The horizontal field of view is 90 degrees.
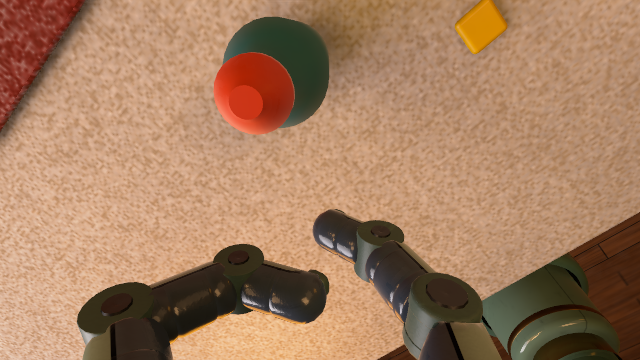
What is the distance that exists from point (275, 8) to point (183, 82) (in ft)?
0.40

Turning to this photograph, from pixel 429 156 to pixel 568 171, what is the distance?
16.1 cm

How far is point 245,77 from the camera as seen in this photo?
0.431 ft

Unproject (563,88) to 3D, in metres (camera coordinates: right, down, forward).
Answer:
(0.249, -0.094, 0.331)

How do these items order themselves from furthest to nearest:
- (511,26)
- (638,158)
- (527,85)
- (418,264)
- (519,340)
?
(519,340)
(638,158)
(527,85)
(511,26)
(418,264)

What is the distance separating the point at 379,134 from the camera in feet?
1.17

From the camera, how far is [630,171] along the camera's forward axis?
14.45 inches

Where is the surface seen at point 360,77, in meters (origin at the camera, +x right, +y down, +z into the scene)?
(0.041, -0.105, 0.331)

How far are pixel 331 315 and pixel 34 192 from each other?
0.42m

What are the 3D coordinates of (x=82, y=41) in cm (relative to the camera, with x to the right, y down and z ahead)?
(-23.8, -13.9, 32.3)

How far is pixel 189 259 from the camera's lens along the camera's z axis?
17.20 inches

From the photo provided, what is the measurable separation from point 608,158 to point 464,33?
0.23 m

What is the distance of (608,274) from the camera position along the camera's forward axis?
1.39 metres

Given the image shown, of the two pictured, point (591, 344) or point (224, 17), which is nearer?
point (224, 17)

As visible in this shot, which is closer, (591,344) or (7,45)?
(7,45)

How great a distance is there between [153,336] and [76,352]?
2.133ft

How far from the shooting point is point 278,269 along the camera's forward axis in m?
0.07

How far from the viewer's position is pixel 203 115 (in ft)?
1.16

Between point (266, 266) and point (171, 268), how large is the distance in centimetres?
43.6

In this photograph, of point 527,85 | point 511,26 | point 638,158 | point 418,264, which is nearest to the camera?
point 418,264

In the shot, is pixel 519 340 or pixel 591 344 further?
pixel 519 340

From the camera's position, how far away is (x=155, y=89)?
1.121 feet

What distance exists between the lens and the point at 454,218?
399 mm
